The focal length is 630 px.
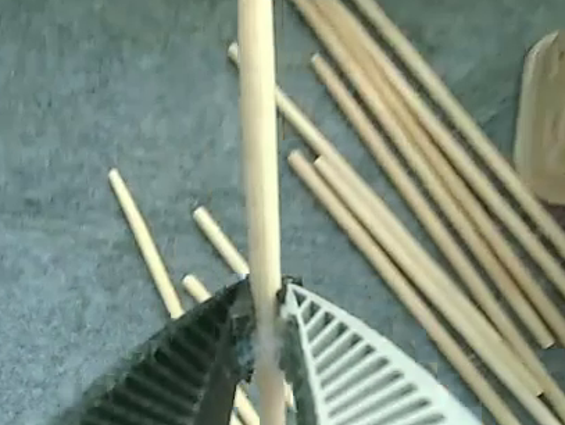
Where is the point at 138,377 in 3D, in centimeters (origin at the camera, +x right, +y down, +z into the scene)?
(-2.2, 2.6, 9.8)

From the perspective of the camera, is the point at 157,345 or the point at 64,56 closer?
the point at 157,345

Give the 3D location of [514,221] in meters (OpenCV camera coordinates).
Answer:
(0.095, 0.004, 0.258)

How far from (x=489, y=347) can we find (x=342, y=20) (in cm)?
14.9

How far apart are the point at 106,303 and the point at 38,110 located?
0.088 m

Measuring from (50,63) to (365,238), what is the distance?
0.510 ft

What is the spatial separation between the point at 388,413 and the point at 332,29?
20.7 cm

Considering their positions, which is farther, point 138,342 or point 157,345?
point 138,342

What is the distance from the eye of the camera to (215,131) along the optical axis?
0.268 meters

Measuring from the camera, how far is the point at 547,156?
23.9cm

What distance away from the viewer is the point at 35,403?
255 mm

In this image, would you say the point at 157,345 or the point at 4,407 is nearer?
the point at 157,345

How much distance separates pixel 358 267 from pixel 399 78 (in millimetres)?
81

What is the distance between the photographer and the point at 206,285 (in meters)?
0.260

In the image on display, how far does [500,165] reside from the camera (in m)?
0.261

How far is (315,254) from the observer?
0.261m

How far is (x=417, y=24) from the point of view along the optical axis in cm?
27.2

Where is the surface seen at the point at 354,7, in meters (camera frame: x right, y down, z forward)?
(0.031, -0.089, 0.273)

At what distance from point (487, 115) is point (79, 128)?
17.4cm

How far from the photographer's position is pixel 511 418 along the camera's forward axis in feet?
0.820

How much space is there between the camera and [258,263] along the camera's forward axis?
0.384ft
